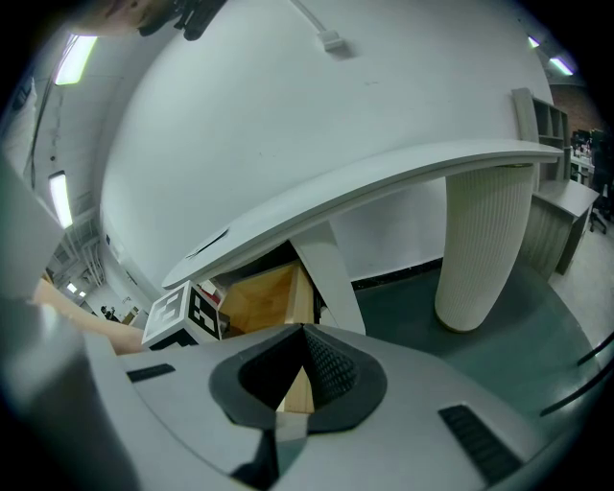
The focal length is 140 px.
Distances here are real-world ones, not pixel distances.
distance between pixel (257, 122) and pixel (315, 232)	64 centimetres
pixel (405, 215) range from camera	66 centimetres
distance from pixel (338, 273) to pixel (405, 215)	57 centimetres
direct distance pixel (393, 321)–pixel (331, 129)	101 centimetres
